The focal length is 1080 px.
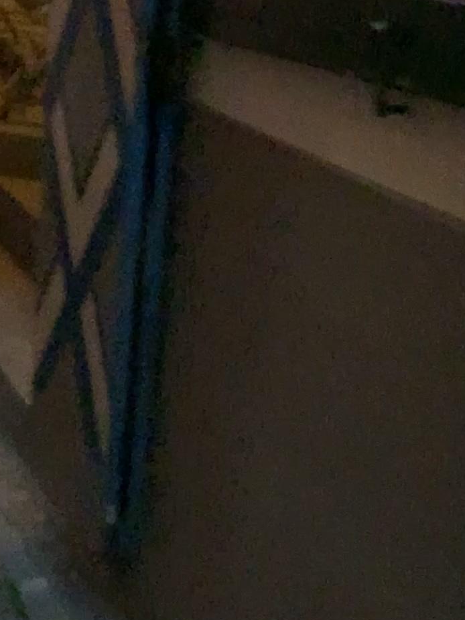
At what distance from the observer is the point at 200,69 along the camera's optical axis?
164 centimetres

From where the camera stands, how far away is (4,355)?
263cm

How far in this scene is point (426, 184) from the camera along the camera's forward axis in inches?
48.7

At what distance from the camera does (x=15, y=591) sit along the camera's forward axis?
208 cm

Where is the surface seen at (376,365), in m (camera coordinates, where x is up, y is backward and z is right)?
(-0.07, -1.33, 0.17)

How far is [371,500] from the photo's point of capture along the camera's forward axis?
1361 millimetres

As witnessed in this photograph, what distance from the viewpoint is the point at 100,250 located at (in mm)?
1791

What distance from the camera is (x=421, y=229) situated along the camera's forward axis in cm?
124

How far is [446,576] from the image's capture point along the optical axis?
4.09ft

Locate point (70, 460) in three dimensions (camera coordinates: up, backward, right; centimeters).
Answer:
(-29, -209, -31)

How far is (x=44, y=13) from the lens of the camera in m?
3.35

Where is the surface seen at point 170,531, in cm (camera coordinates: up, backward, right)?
(-38, -188, -11)
